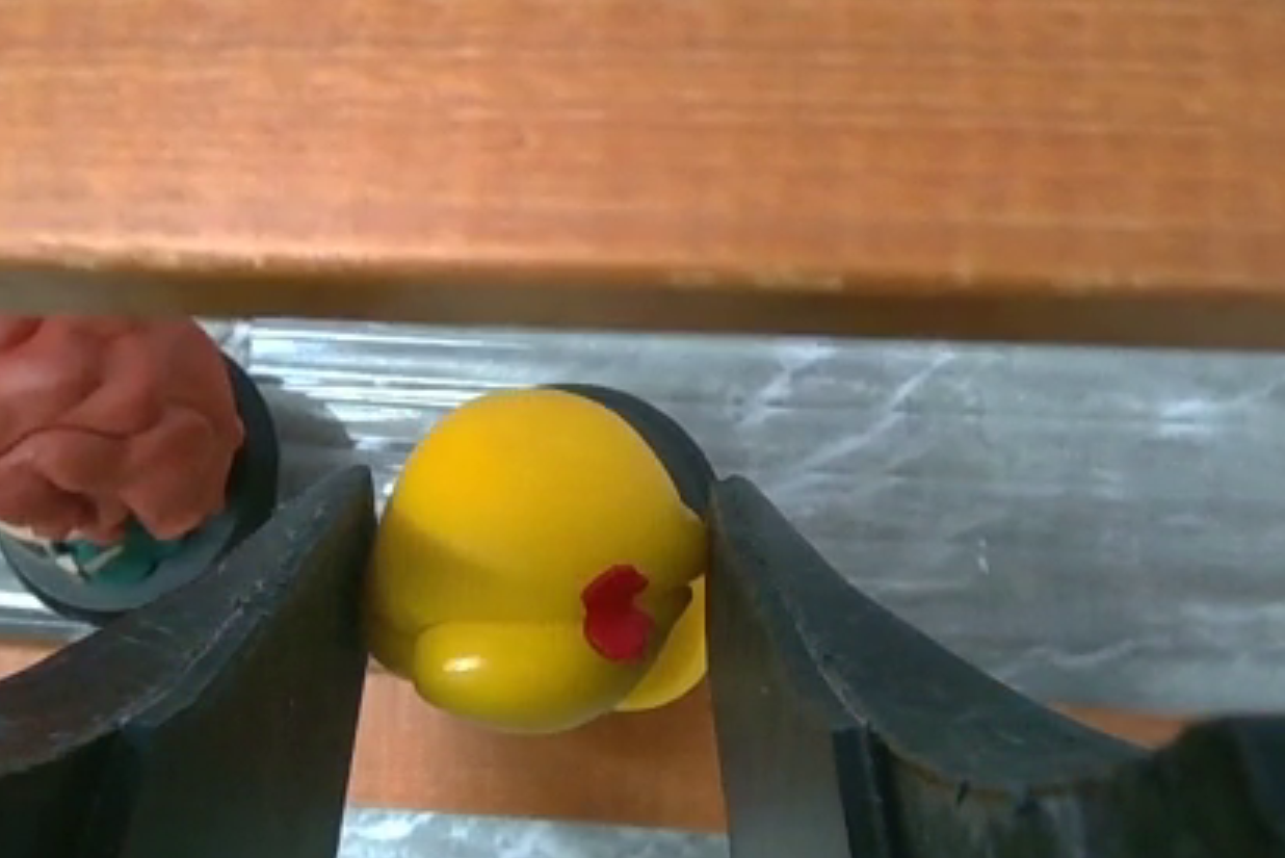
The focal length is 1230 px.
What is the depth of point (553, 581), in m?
0.12
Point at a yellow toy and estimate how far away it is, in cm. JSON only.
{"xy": [538, 569], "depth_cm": 12.2}
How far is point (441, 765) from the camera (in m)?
0.18
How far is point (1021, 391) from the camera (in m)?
0.20
